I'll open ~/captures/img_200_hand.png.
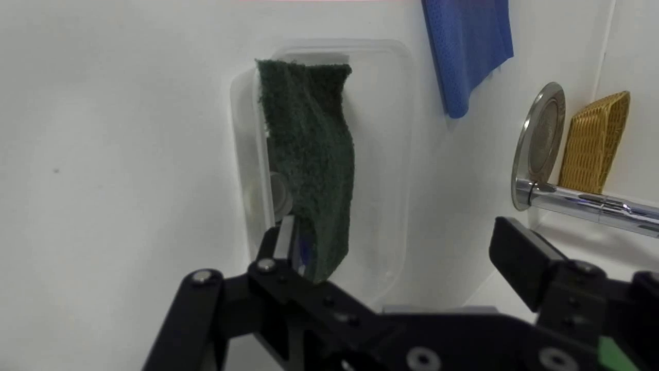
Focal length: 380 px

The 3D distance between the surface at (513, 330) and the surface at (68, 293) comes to 188 millimeters.
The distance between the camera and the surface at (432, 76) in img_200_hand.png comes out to 331 millimeters.
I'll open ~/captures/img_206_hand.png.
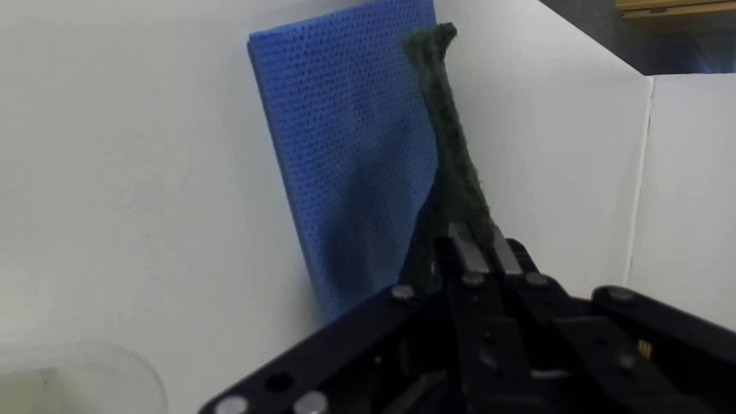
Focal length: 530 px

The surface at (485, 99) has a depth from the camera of 368 millimeters.
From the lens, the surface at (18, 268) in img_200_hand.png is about 161 millimeters away.
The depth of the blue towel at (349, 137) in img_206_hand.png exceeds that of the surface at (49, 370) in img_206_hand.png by 78 millimeters.
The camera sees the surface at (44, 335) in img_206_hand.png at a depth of 182 millimeters.
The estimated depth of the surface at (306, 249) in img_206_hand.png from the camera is 250 millimeters.
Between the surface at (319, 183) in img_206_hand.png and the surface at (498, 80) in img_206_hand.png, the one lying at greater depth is the surface at (498, 80) in img_206_hand.png.
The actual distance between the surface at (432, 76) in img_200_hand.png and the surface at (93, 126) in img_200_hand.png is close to 264 millimeters.
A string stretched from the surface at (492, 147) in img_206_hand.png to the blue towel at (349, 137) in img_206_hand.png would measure 161 millimeters.
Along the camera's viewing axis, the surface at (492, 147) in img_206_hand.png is 387 millimeters out.
